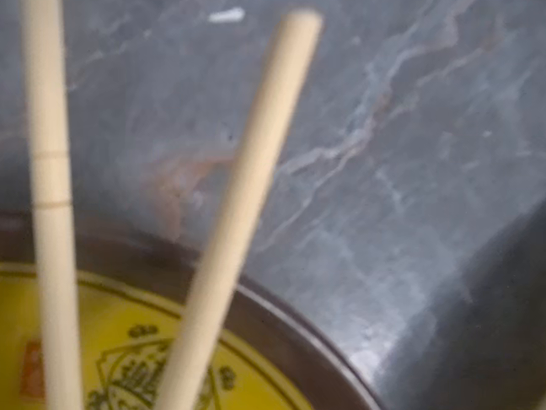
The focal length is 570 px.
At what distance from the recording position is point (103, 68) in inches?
3.61

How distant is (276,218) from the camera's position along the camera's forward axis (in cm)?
10.6

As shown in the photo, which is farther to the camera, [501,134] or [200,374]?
[501,134]

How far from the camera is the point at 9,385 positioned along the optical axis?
0.264ft

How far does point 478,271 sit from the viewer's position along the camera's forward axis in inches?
4.85

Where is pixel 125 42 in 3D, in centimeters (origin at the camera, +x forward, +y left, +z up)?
(9.3, 2.3, 2.4)

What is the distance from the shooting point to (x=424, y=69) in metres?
0.116

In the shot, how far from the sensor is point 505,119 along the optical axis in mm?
123

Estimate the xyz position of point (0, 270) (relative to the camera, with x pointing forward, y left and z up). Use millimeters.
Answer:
(73, 37, -8)

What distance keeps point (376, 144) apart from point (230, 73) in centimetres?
2.9

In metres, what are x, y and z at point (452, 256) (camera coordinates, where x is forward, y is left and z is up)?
(0.121, -0.030, -0.010)

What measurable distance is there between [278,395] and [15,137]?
5.7cm

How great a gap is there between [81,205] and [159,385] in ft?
0.101

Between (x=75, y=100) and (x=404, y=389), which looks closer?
(x=75, y=100)

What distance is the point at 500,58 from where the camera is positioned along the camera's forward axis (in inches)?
4.81

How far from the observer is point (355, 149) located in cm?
11.1

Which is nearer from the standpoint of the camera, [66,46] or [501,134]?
[66,46]

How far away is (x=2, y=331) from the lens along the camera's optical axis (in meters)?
0.078

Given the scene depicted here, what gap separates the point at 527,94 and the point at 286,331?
0.206ft

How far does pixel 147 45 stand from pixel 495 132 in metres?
0.064
